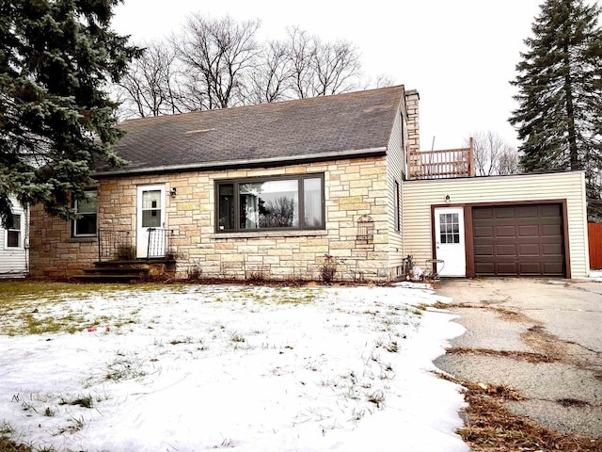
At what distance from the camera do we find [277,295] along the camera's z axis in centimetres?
661

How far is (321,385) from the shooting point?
2.29 m

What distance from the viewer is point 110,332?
145 inches

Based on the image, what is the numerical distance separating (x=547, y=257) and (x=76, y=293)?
1116 centimetres

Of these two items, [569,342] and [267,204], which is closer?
[569,342]

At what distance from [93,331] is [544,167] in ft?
73.9

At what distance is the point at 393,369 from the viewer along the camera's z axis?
2645 millimetres

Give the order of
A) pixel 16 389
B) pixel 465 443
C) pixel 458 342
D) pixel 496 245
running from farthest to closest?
pixel 496 245 > pixel 458 342 > pixel 16 389 > pixel 465 443

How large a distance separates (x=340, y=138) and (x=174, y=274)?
532 cm

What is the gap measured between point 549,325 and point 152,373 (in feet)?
13.3

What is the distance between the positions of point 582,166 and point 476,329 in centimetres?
2043

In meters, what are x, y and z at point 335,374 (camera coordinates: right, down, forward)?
(0.21, 0.90, 2.48)

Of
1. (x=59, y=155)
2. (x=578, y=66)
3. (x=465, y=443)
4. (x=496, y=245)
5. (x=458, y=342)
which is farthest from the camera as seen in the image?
(x=578, y=66)

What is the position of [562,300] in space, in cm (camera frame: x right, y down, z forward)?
(403, 115, 627)

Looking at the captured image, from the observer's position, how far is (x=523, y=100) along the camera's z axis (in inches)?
878

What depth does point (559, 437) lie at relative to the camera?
70.6 inches

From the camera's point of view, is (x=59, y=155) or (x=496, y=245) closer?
(x=59, y=155)

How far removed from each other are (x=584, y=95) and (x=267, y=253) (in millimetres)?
19648

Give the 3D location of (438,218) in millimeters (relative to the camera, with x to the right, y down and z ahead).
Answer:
(3957, -203, 11703)

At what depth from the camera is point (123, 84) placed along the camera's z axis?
22.8m

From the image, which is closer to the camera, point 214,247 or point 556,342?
point 556,342

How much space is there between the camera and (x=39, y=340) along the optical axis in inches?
133

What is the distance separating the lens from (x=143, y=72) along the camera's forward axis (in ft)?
78.6
